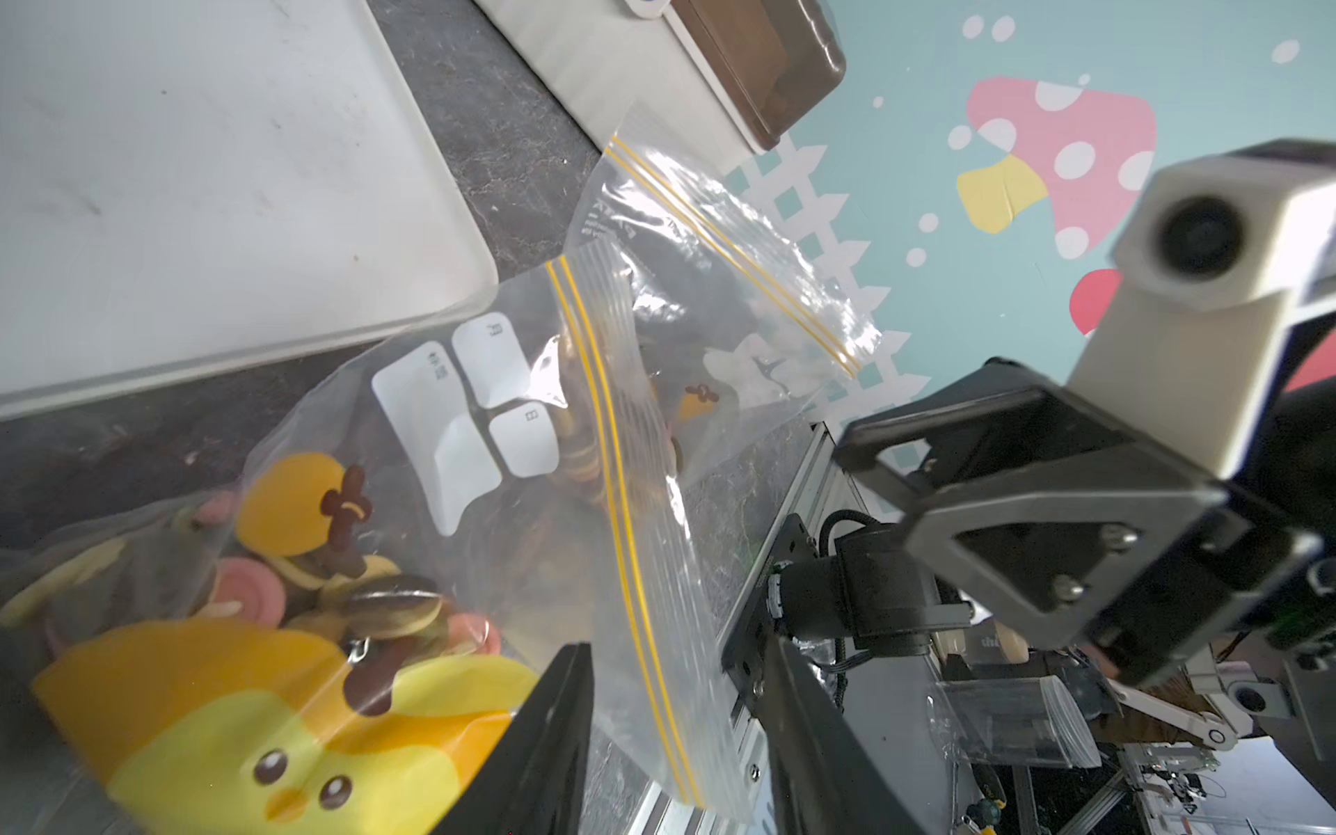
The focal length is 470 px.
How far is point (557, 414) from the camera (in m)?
0.157
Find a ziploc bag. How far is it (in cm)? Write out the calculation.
Pixel: (749, 335)
Edges: (604, 149), (789, 419)
Span in the image = √((789 − 604)² + (419 − 149)²) = 327 px
Real span ≈ 17.8 cm
Depth = focal length × real span / span in the image = 470 × 17.8 / 327 = 25.6 cm
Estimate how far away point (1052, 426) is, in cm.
16.8
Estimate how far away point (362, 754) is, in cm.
13.8
